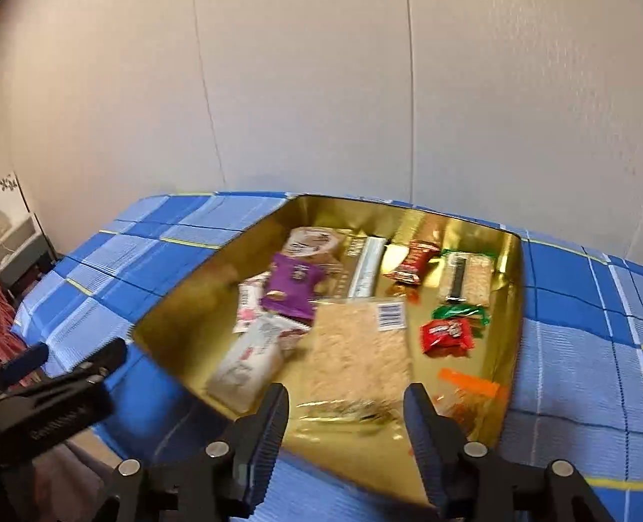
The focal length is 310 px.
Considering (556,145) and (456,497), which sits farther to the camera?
(556,145)

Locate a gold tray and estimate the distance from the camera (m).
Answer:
[177, 309], 0.263 m

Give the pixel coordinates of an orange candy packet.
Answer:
(470, 394)

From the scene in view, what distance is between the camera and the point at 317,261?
0.319 metres

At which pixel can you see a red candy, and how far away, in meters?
(447,334), 0.213 meters

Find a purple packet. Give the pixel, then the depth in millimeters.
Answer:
(292,284), 277 millimeters

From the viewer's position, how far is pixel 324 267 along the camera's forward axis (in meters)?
0.315

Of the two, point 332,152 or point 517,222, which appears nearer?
point 517,222

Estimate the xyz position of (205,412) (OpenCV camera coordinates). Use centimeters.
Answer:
(-9.2, 11.3, 20.4)

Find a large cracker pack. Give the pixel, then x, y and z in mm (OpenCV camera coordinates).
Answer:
(357,354), at (25, 64, 203)

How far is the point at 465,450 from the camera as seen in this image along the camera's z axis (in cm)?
6.4

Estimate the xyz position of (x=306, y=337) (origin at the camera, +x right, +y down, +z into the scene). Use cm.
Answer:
(-1.3, 6.5, 25.9)

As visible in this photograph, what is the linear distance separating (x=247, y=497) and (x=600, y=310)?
363mm

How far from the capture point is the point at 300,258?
0.319m

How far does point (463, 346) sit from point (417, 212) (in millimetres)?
167

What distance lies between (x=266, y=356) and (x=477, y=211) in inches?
15.03

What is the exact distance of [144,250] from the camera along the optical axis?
0.458m

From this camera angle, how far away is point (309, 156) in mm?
514

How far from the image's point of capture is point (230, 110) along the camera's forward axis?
20.56 inches

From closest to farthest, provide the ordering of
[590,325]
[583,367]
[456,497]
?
[456,497] → [583,367] → [590,325]

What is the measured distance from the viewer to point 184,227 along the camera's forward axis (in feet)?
1.646

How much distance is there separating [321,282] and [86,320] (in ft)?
1.073
